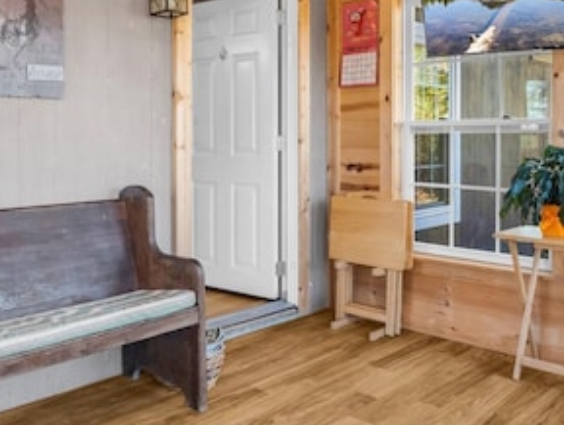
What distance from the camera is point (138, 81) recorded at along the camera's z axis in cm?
328

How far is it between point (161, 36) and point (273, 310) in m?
1.82

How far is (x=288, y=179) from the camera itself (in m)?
4.25

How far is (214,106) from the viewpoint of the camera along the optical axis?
15.0ft

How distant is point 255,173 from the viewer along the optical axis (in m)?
4.36

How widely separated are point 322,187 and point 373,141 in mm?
481

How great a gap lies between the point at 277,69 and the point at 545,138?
1.65 metres

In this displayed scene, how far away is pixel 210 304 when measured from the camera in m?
4.46

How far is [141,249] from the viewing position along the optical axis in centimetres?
315

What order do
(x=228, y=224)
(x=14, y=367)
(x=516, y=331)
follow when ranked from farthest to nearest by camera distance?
(x=228, y=224), (x=516, y=331), (x=14, y=367)

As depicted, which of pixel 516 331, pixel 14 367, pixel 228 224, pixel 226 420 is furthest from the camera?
pixel 228 224

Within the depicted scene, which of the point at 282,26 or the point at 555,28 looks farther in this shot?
the point at 282,26

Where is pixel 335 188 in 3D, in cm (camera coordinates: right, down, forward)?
(36, -17, 444)

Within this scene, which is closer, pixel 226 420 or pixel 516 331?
pixel 226 420

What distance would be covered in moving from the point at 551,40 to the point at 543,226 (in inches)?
34.7

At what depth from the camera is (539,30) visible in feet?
10.2

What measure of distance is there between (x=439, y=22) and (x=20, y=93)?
2.14 metres

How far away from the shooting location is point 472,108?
3.81 metres

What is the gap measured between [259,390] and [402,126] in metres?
1.84

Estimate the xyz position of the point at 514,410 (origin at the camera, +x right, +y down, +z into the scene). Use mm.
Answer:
(990, 828, 2998)

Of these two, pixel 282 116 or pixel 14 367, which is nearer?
pixel 14 367

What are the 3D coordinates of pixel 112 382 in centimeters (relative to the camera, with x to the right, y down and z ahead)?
(-81, 79, 327)

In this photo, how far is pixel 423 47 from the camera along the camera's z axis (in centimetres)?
403
